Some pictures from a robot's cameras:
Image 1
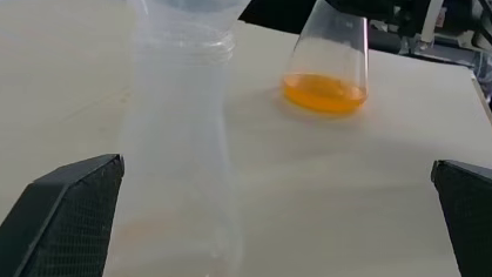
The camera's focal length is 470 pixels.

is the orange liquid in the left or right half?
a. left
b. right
b
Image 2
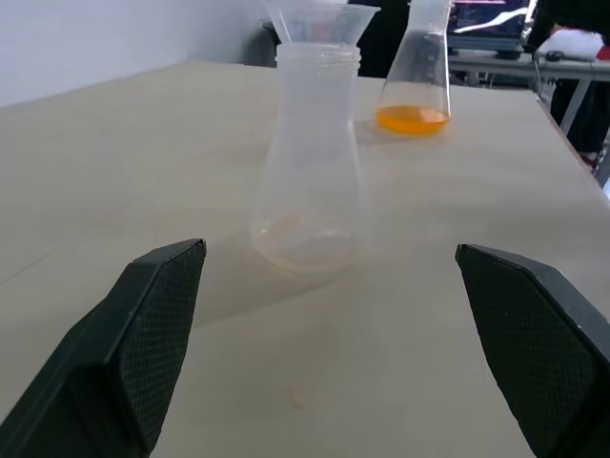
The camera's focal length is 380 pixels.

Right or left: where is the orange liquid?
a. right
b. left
a
